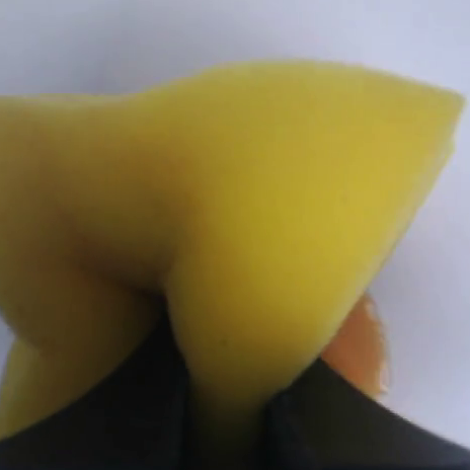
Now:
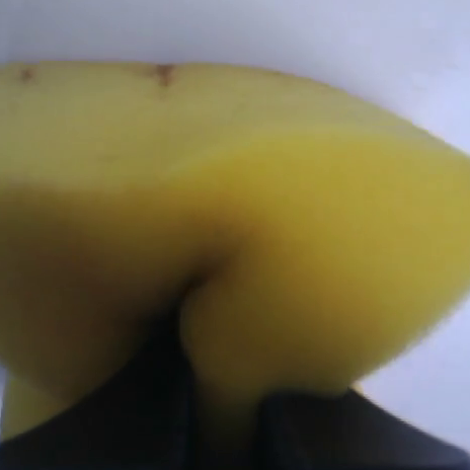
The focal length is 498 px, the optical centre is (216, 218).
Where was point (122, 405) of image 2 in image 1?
on the gripper
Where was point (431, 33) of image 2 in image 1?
out of view
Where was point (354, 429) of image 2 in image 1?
on the gripper
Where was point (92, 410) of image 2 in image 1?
on the gripper
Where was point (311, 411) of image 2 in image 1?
on the gripper
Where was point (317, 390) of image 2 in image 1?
on the gripper
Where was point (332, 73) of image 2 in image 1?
out of view
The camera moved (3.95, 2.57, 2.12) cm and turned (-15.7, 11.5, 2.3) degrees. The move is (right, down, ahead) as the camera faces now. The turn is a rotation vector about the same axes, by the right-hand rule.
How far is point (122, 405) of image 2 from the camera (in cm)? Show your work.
Same point in image 1: it moves with the camera, so can't triangulate
Depth by eye ≈ 7.3 cm
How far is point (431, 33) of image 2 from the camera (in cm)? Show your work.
Same point in image 1: out of view, so can't triangulate
Depth by eye ≈ 11.5 cm
